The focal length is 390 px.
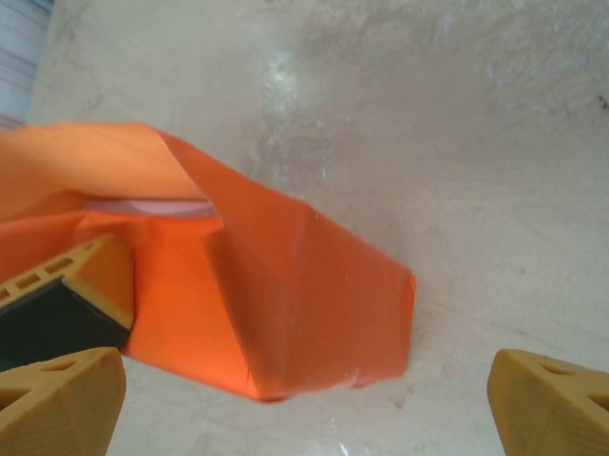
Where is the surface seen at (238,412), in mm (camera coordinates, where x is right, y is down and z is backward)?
(-53, 149, -314)

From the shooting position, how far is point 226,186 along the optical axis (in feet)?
0.349

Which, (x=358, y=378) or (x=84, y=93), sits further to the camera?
(x=84, y=93)

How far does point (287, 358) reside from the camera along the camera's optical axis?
132 millimetres

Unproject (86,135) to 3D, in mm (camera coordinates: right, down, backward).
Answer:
(-70, -30, -125)

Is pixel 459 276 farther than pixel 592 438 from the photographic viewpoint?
Yes

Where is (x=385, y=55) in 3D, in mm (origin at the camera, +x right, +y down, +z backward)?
(63, -135, -305)

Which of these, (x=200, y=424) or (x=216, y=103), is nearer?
(x=200, y=424)

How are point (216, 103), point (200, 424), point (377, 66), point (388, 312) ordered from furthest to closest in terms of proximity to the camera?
point (216, 103), point (200, 424), point (377, 66), point (388, 312)

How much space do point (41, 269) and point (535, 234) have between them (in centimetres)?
25.2

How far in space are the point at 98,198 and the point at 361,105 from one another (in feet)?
0.668

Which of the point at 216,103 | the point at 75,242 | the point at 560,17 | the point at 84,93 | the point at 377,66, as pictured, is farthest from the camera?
the point at 84,93

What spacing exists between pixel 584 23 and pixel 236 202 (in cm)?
25.7

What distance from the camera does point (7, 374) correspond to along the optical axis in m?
0.078

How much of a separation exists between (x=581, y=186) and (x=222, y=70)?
1.087 ft

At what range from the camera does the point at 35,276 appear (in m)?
0.148

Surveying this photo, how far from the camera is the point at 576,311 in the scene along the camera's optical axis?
213 mm

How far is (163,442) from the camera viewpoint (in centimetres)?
34.9

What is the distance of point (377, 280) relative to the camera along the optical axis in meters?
0.202

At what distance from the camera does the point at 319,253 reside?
147 millimetres

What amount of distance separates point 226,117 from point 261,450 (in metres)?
0.295

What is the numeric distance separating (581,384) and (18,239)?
0.685 feet

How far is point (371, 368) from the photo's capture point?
20.3 centimetres
